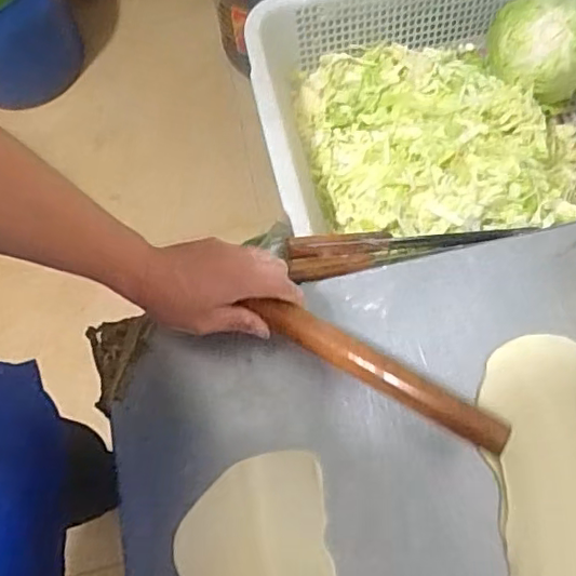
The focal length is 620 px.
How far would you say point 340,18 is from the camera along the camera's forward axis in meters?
0.862

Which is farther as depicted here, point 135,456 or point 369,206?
point 369,206

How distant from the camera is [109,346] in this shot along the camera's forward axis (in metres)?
0.587

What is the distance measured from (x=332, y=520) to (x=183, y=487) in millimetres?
127

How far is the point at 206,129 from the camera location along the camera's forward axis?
65.32 inches

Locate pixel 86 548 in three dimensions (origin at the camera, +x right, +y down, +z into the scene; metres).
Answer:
(-0.351, 0.451, 1.195)

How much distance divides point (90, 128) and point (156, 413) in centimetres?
126.9

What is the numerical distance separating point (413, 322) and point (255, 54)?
0.427m

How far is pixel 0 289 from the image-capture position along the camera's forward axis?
1383 millimetres

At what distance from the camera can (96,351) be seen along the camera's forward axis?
58.8 centimetres

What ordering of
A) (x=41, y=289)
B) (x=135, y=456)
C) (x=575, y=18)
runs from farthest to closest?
(x=41, y=289)
(x=575, y=18)
(x=135, y=456)

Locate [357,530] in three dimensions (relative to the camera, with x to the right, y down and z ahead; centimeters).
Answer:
(5.7, 19.3, 53.2)

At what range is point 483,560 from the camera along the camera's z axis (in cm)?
51.3

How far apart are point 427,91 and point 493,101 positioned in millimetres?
101

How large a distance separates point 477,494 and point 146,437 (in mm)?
282

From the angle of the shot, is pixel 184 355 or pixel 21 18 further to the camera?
pixel 21 18

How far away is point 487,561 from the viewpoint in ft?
1.683

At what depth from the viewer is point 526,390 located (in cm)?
54.6

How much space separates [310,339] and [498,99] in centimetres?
50.2

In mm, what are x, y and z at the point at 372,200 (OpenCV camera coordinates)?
(116, -121, 841)

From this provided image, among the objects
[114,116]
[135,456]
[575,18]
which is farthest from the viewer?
[114,116]

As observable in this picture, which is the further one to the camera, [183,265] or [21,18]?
[21,18]

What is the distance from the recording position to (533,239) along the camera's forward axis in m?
0.578
